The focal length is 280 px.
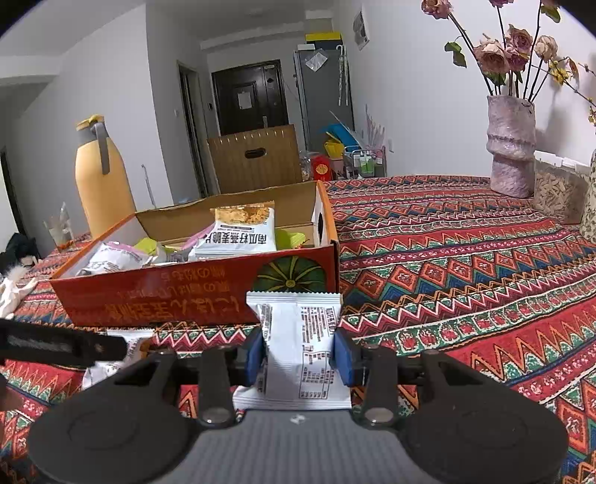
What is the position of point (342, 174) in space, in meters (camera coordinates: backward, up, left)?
(-2.013, 0.714, -0.329)

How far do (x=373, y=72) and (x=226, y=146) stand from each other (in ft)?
4.680

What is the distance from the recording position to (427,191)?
53.7 cm

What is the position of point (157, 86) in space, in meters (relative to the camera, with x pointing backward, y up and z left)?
(-2.138, 1.883, 1.465)

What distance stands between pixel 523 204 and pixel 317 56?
284.2 cm

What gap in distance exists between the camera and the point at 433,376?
0.231 ft

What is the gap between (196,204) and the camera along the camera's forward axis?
411 mm

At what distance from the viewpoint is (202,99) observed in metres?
3.389

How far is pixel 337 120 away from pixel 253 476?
10.249 feet

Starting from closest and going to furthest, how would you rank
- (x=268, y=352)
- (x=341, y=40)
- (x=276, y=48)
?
(x=268, y=352) < (x=341, y=40) < (x=276, y=48)

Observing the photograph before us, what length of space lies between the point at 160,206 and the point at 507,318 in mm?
3025

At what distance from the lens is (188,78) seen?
301.1cm

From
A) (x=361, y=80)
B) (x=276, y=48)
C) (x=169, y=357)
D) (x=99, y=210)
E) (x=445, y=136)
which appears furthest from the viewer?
(x=276, y=48)

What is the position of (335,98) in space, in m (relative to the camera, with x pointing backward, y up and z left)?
(-2.552, 1.821, -0.391)

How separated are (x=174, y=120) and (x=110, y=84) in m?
0.929

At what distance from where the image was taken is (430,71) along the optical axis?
2.984 ft

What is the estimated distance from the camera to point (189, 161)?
10.056 ft

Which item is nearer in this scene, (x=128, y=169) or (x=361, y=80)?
(x=361, y=80)

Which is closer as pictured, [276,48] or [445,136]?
[445,136]

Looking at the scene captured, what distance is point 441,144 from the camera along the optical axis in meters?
1.030

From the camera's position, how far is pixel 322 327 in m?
0.144

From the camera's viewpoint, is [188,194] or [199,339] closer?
[199,339]

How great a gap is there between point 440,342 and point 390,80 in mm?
1799
